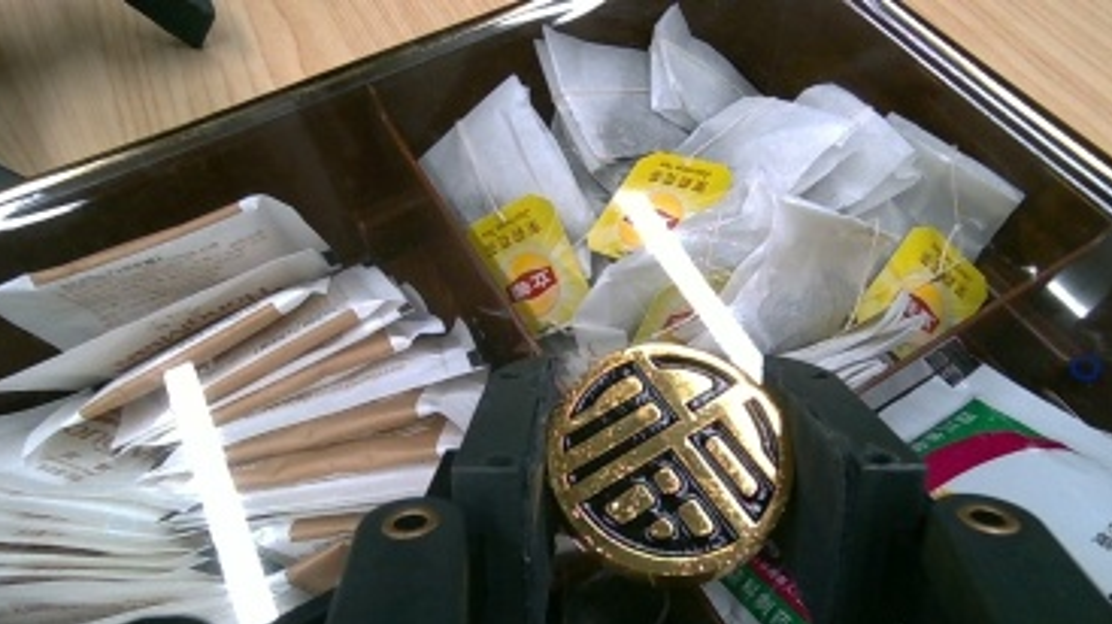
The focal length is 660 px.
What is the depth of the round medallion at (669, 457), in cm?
9.3
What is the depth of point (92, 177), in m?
0.140
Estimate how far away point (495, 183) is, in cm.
16.5
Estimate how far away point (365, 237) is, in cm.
18.6
